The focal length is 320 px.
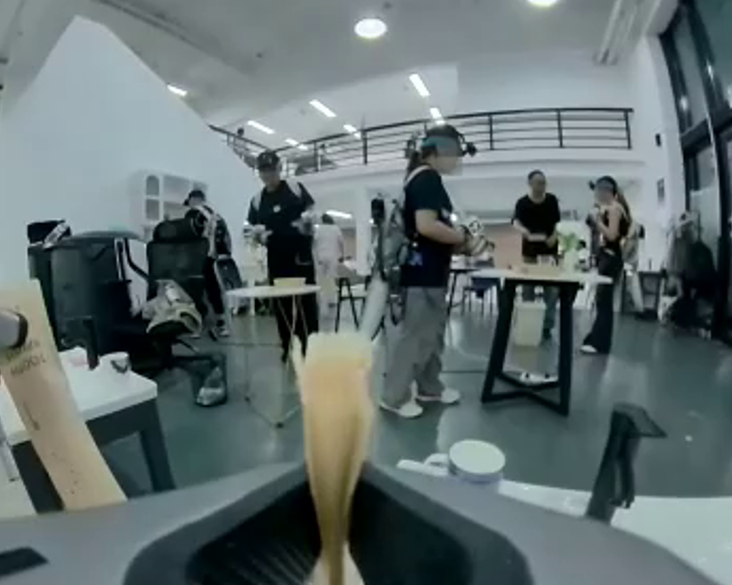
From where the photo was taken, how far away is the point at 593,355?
8.391 feet

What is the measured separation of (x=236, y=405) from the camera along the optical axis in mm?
1732

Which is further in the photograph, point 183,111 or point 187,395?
point 183,111

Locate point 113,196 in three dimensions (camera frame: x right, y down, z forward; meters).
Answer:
(-2.615, -1.042, 2.714)

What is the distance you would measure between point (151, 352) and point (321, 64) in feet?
23.277

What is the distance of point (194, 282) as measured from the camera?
84.23 inches

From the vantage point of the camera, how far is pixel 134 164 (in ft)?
9.643

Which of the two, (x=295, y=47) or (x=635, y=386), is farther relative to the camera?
(x=295, y=47)

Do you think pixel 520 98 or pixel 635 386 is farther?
pixel 520 98

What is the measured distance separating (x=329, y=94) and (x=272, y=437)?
816.3 centimetres

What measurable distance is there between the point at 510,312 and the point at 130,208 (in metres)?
3.730

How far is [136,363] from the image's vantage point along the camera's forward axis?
190.9 centimetres

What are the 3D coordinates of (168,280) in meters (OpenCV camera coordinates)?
(-1.427, -0.095, 2.074)

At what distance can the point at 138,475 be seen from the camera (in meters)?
0.851

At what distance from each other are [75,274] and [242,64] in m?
7.131

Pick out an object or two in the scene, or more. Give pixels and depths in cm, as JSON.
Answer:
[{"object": "cup", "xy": [474, 461], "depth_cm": 37.5}]

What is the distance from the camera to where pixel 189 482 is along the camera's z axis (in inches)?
41.30

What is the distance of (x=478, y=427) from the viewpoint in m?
1.501
